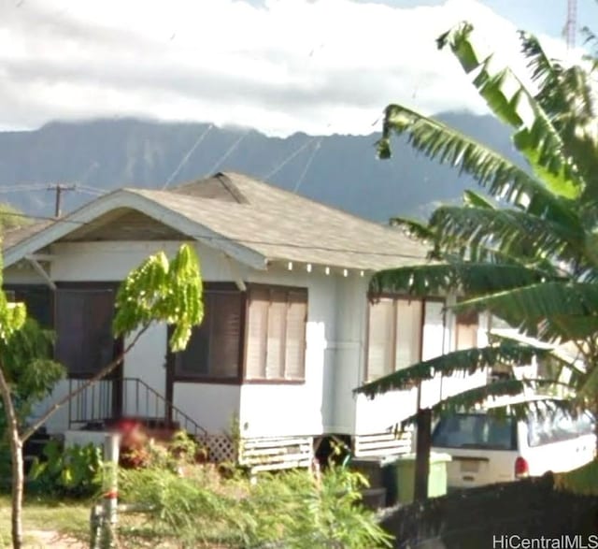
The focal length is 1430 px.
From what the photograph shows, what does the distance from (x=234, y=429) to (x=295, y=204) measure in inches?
312

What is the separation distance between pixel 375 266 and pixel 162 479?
43.5 feet

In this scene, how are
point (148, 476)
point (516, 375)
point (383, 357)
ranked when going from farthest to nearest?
point (383, 357), point (516, 375), point (148, 476)

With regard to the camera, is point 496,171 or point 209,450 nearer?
point 496,171

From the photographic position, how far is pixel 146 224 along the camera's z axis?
2136 centimetres

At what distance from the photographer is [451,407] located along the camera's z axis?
50.6 feet

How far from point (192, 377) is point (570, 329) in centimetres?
802

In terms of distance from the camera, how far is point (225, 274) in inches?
814

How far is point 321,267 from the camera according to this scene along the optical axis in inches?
843

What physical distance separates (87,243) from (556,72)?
29.7ft

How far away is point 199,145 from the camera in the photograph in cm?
6206

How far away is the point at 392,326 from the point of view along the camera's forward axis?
2392 centimetres

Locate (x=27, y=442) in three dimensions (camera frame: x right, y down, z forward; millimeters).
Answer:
(-3989, 2472, 20953)

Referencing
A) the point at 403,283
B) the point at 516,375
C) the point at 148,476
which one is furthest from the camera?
the point at 516,375

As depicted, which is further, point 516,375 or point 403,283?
point 516,375

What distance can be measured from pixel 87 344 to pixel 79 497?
3.52 m

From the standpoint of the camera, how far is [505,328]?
2670 centimetres

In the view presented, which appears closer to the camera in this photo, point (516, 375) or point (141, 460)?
point (141, 460)

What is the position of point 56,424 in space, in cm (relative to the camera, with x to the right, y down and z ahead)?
(-365, 225, 2148)

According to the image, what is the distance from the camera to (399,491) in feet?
66.0

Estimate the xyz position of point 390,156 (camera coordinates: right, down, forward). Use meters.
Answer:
(0.98, -1.26, 15.30)

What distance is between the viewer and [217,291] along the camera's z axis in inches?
821

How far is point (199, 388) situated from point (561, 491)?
7.51 meters
